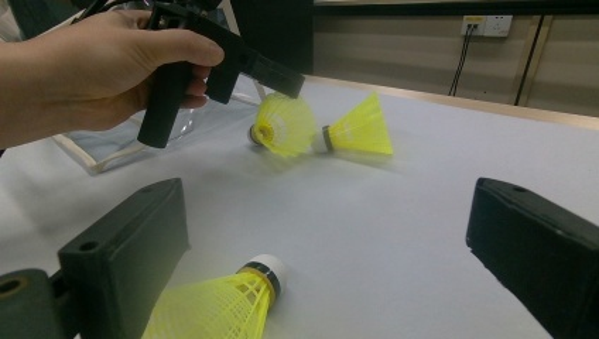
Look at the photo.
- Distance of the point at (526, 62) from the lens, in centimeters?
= 121.7
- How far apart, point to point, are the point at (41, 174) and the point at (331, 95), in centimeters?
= 38.6
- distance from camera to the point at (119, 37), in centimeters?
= 19.5
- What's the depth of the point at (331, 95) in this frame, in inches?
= 19.2
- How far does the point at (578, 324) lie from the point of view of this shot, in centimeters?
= 6.0
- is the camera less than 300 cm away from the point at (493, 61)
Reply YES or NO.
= YES.
